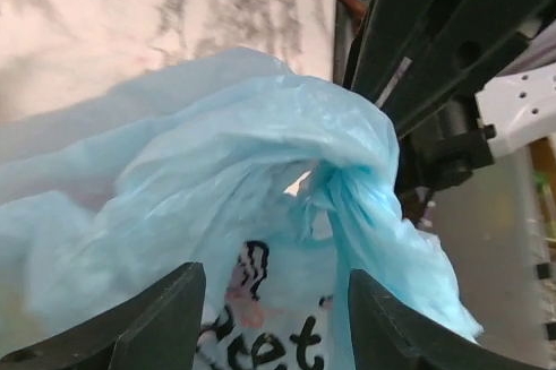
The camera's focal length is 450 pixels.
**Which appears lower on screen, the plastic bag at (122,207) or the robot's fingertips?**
the robot's fingertips

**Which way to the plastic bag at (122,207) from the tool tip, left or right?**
left

